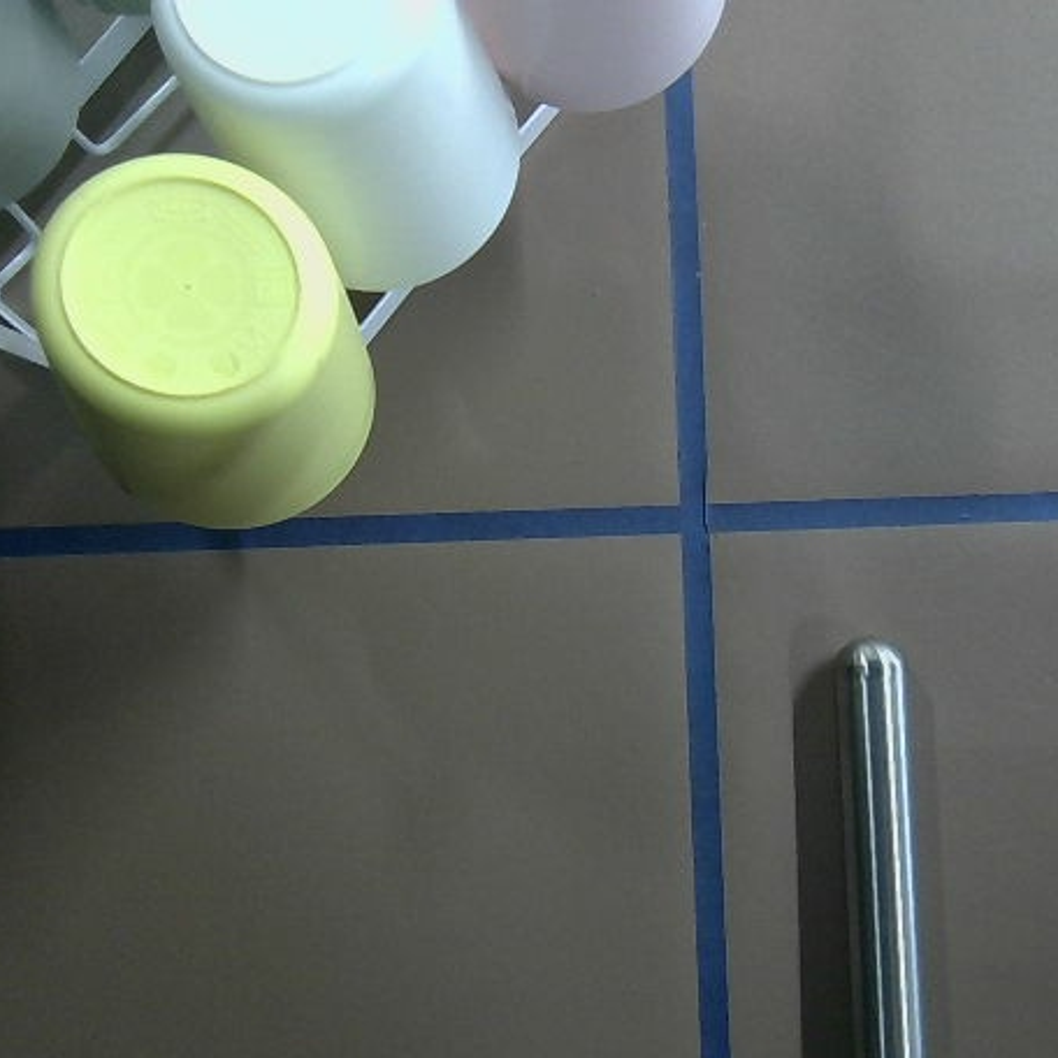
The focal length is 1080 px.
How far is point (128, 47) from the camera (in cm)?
35.8
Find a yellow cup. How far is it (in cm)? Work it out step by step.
Pixel: (200, 342)
Edge pixels: (71, 407), (335, 275)
Size in the image = √((335 − 71)² + (407 − 275)²) = 295 px
Actual size ≈ 5.8 cm
Depth = focal length × actual size / size in the image = 1080 × 5.8 / 295 = 21.2 cm
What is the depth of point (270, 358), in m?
0.21
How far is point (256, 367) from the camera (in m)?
0.21
